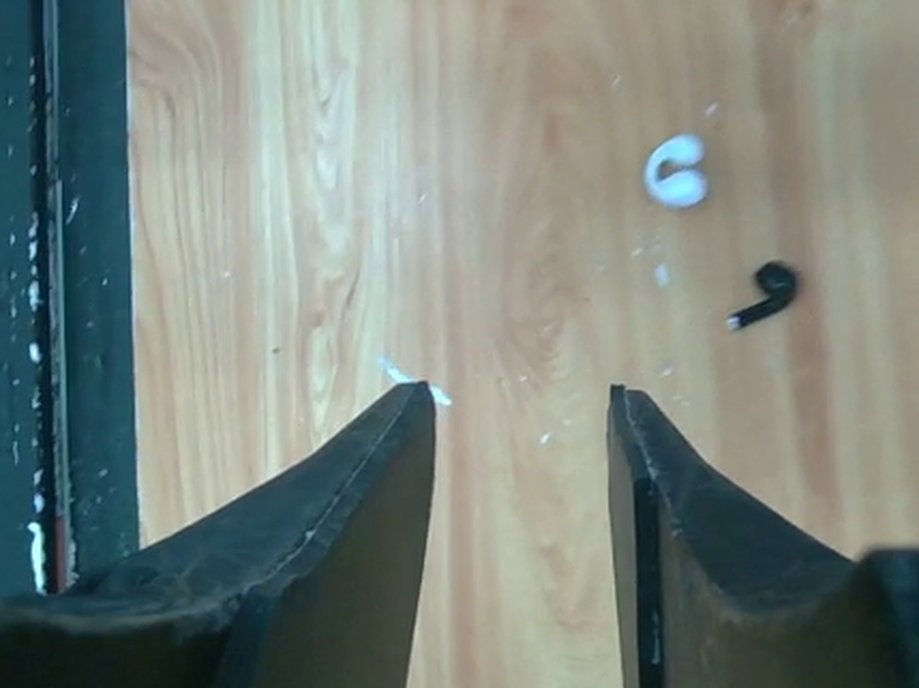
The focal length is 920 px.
Q: Tell me the along-axis distance from the gripper's tips to the tiny black earbud near (778, 283). Use centimetres. No need to be exact. Spell it out.
A: Fifteen centimetres
Q: Find the left/right offset of the white C-shaped earbud near (678, 189) relative to the tips of the gripper. Use centimetres. No need to be exact. Spell it out.
A: Five centimetres right
Q: Which way should the end effector shift to line up with the tiny black earbud near (778, 283), left or right?
A: Right
Q: How far does the arm still need to advance before the fingertips are even with the white C-shaped earbud near (678, 189)? Use centimetres. No need to be exact. Spell it out.
A: Eighteen centimetres
